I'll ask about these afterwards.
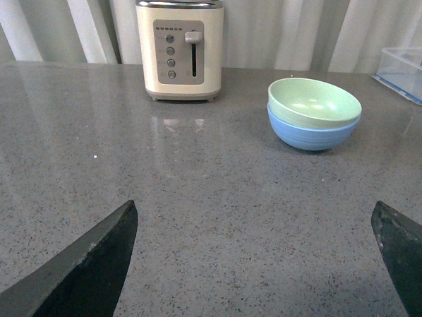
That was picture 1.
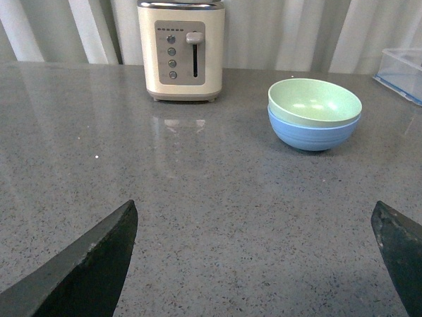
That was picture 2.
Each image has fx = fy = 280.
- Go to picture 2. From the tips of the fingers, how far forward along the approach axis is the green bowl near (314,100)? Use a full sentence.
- The forward distance from the fingertips along the gripper's pointing direction to the green bowl near (314,100) is 39.0cm.
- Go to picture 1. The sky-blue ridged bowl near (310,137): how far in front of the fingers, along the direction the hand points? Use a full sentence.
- The sky-blue ridged bowl near (310,137) lies ahead of the gripper tips, along the gripper axis, by 26.9cm.
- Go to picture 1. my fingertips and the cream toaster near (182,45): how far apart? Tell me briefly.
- The cream toaster near (182,45) sits 44.6cm from the gripper's fingertips.
